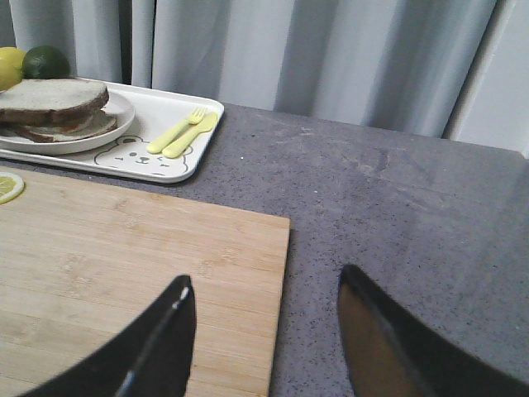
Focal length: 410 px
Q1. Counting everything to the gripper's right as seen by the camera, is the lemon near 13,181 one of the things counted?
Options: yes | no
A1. no

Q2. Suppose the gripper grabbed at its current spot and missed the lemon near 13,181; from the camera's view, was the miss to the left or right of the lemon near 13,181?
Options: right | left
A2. right

